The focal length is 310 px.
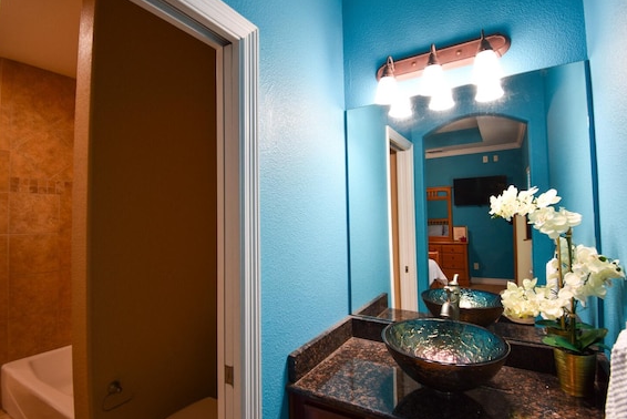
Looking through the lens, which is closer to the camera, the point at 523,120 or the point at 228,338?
the point at 228,338

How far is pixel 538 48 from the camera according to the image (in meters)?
1.23

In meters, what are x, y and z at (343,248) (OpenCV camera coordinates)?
(0.16, 0.20, 1.57)

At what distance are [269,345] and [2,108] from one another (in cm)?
305

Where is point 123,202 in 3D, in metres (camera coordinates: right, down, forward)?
(-1.03, -0.04, 1.68)

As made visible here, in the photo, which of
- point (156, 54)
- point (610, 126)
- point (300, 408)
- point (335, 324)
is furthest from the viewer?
point (156, 54)

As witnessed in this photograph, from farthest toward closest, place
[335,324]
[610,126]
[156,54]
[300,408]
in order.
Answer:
[156,54] > [335,324] > [300,408] > [610,126]

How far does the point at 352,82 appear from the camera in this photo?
1644 millimetres

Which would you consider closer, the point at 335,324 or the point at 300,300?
the point at 300,300

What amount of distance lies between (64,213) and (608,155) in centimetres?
374

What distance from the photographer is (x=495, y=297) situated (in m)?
1.33

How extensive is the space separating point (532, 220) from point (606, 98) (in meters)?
0.44

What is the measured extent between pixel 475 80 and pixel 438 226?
678mm

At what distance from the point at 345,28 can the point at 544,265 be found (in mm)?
1508

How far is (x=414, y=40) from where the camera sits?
1.48 m

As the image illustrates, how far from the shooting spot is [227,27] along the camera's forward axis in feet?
3.09

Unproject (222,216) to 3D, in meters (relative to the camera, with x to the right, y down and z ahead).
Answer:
(-0.30, 0.02, 1.01)

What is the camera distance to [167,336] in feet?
6.07

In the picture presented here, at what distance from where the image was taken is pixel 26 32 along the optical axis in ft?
7.21

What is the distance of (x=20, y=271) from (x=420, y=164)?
10.6 feet

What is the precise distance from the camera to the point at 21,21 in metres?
2.07

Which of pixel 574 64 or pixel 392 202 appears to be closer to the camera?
pixel 574 64

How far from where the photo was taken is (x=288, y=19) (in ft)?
4.02
